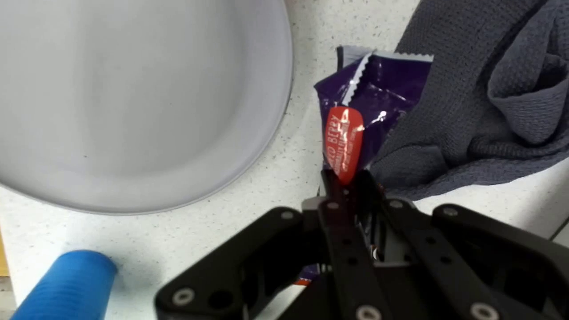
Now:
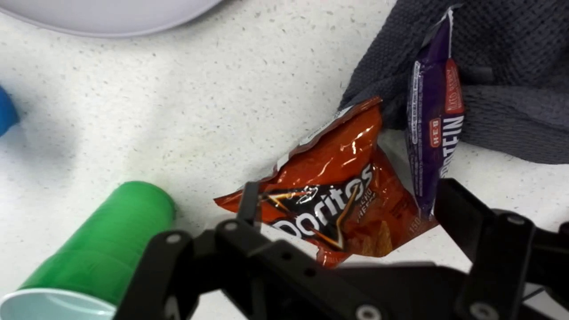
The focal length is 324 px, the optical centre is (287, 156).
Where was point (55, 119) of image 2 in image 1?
[144, 262]
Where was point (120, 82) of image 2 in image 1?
[188, 224]
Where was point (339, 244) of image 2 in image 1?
hidden
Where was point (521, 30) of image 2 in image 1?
[446, 121]
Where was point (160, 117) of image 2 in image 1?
[220, 237]
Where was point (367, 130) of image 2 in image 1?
hidden
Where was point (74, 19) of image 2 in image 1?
[156, 202]
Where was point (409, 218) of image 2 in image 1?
hidden
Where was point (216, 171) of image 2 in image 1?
hidden
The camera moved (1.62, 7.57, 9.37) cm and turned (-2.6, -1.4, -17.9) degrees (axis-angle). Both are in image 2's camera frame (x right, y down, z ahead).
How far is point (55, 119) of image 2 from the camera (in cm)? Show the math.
In image 1: (144, 262)
Lens distortion: small
Without the rotation = (144, 262) rotated by (2.6, 1.4, 17.9) degrees = (132, 199)
Disparity in y = 199 - 119 = 80 px
Pixels from centre = 199 - 156 = 43 px
Depth = (focal length * move down - pixels from centre * move ahead) / disparity = (324 * 7.57 - 43 * 9.37) / 80 = (2452.68 - 402.91) / 80 = 2049.77 / 80 = 25.6 cm
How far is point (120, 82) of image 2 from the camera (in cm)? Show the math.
In image 1: (188, 224)
Lens distortion: small
Without the rotation = (188, 224) rotated by (2.6, 1.4, 17.9) degrees = (183, 177)
Disparity in y = 177 - 82 = 95 px
Pixels from centre = 177 - 156 = 21 px
Depth = (focal length * move down - pixels from centre * move ahead) / disparity = (324 * 7.57 - 21 * 9.37) / 95 = (2452.68 - 196.77) / 95 = 2255.91 / 95 = 23.7 cm
